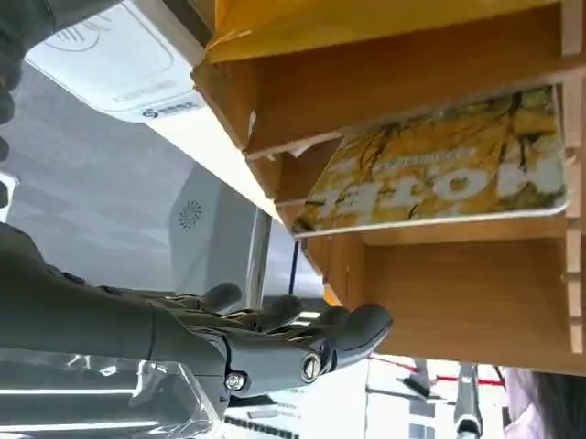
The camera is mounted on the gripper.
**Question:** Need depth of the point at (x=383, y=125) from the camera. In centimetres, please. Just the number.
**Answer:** 11.6

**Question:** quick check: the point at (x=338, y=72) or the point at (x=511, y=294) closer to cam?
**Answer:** point at (x=338, y=72)

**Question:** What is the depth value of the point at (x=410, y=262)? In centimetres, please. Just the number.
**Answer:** 21.8

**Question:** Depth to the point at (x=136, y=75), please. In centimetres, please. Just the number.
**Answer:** 18.0

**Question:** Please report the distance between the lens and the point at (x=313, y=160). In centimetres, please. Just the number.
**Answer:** 15.3

